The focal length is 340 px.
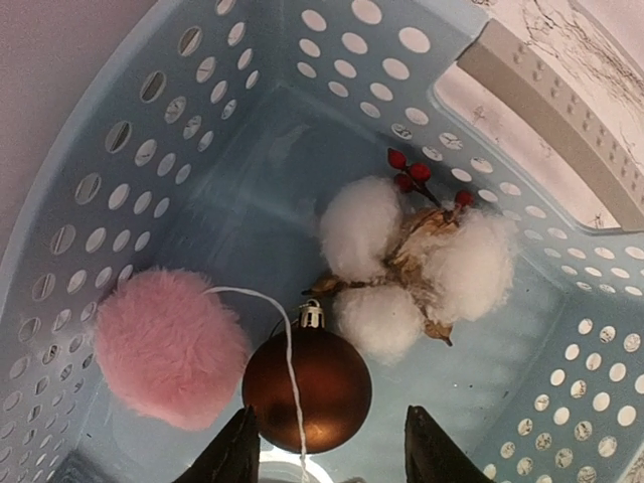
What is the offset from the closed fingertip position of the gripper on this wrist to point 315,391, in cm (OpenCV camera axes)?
(-0.5, -0.5, 1.3)

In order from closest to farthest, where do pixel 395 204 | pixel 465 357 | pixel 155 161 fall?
1. pixel 155 161
2. pixel 395 204
3. pixel 465 357

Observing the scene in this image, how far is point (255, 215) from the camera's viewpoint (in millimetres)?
140

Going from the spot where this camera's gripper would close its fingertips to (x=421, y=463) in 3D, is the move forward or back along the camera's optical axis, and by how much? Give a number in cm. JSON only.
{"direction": "back", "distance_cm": 2.0}

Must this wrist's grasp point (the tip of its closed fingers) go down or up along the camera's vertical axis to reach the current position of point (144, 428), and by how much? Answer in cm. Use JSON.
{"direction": "down", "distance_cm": 3.7}

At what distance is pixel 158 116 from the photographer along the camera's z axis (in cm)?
8.1

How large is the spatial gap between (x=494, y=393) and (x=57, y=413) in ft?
0.697

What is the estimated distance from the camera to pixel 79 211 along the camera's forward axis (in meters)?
0.071

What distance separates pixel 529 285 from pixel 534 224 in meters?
0.048

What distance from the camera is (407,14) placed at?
69 mm

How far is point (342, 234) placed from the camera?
120 millimetres

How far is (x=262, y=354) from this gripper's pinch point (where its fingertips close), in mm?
37

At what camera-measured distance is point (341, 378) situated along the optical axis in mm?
110

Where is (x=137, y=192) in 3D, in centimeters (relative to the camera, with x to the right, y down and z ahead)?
(-6.0, -1.7, 9.4)

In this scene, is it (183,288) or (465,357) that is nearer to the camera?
(183,288)

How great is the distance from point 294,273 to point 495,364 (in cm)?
11.4

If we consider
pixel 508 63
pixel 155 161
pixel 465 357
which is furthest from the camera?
pixel 465 357

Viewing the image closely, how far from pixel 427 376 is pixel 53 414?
172mm

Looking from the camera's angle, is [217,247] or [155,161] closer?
[155,161]

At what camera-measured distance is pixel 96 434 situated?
13.4cm

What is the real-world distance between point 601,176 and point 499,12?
146 mm

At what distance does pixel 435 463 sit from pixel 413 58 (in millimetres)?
103

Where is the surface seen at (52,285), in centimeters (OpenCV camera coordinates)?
(-7.6, 1.0, 7.2)

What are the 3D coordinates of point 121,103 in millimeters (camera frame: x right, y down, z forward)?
(-48, -33, 63)

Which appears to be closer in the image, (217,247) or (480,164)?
(480,164)

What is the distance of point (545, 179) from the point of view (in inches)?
3.66

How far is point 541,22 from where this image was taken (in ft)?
0.510
